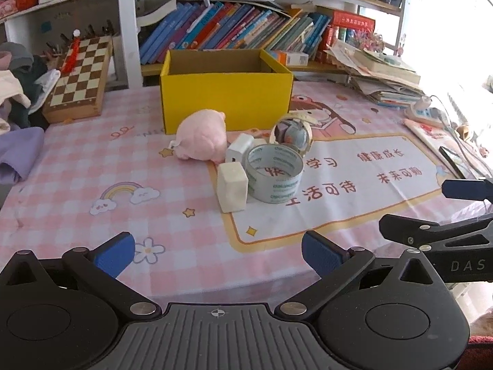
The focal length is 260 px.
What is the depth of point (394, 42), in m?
0.722
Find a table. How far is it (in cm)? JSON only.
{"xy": [57, 175], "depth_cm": 38.4}
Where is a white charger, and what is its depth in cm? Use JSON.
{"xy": [240, 147], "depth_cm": 37.6}
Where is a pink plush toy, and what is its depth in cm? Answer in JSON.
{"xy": [202, 135], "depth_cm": 36.9}
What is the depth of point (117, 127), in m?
0.505
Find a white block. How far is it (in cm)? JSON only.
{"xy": [233, 187], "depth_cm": 30.9}
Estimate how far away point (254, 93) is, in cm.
44.6
